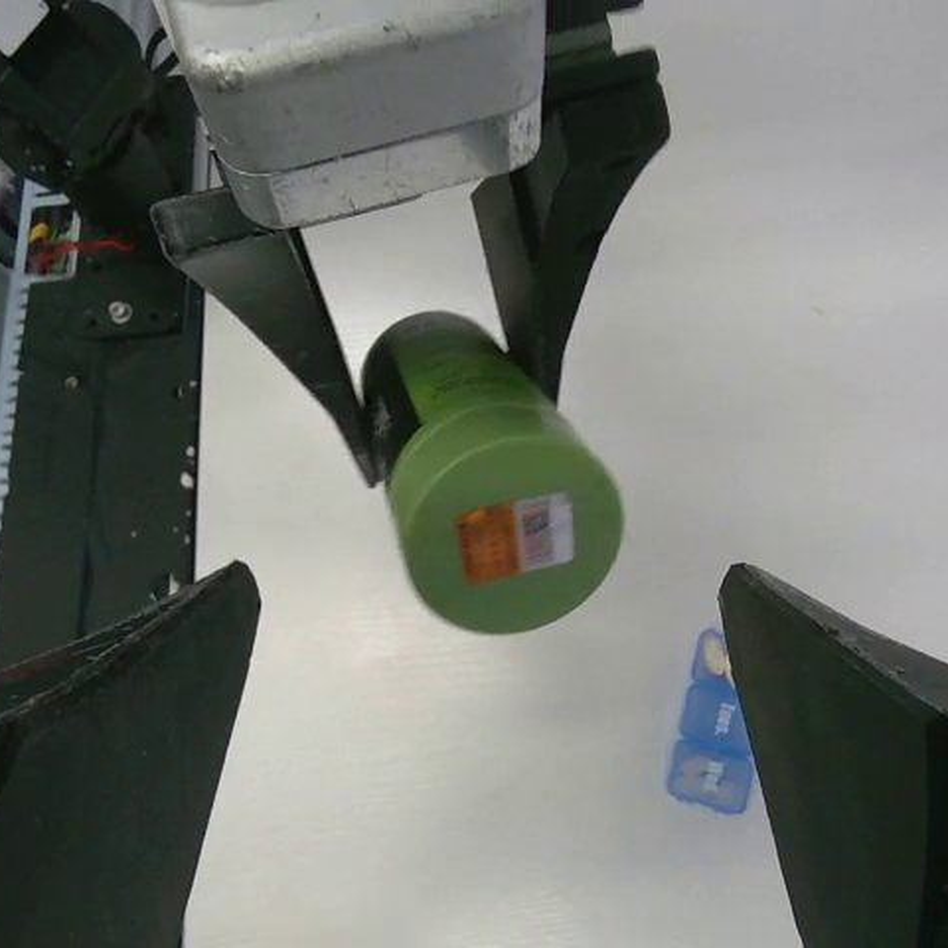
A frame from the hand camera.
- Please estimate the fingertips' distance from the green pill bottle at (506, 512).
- 0.019 metres
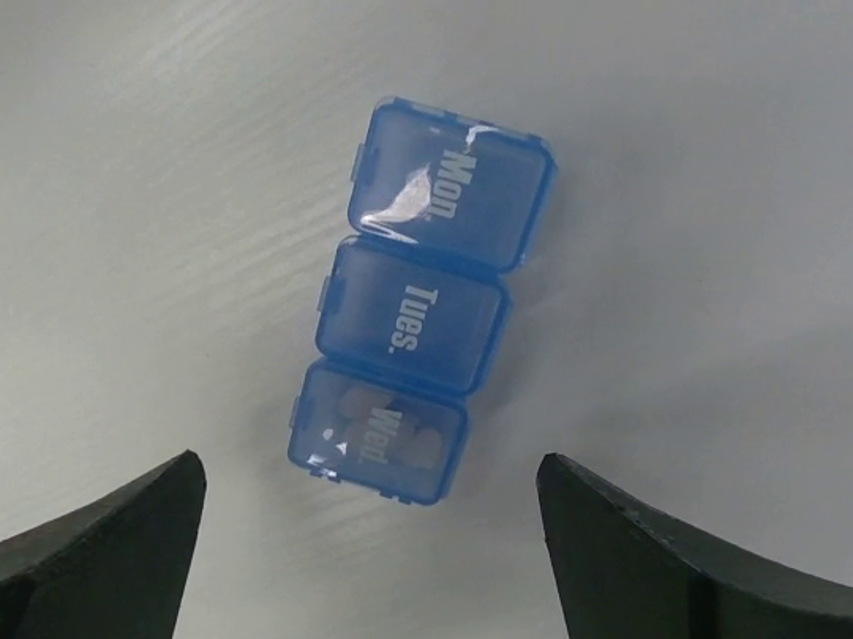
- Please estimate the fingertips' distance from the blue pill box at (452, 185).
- 0.067 metres
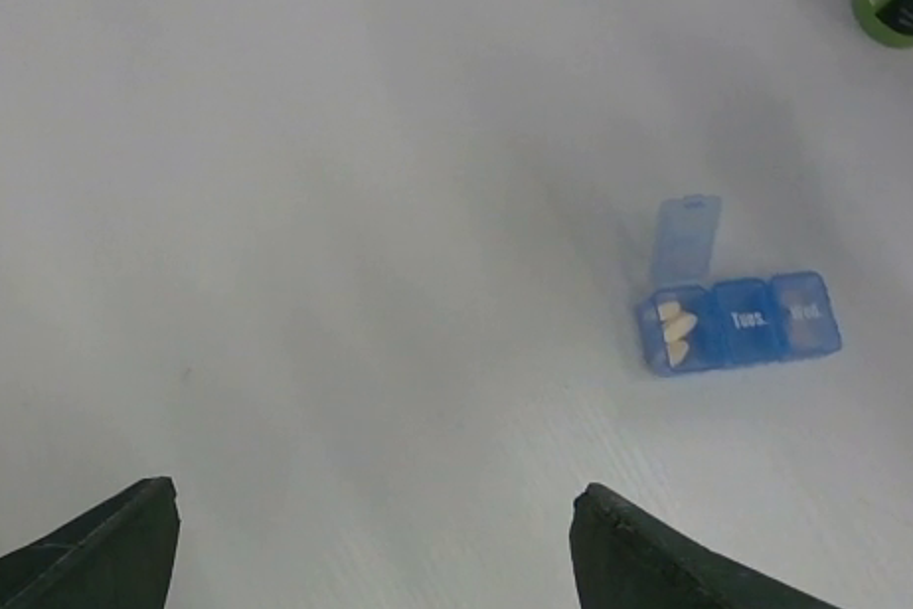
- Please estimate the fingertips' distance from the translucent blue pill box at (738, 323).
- 0.262 metres
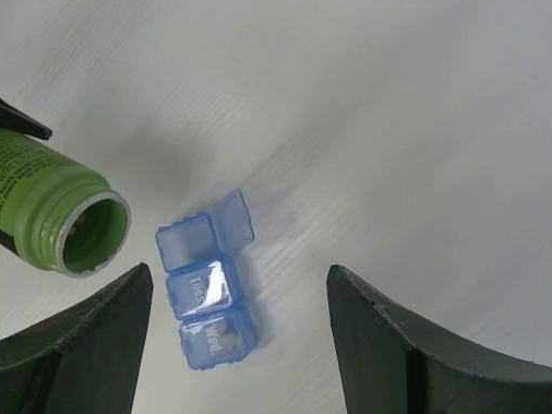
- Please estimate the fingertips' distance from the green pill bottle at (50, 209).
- 0.081 metres
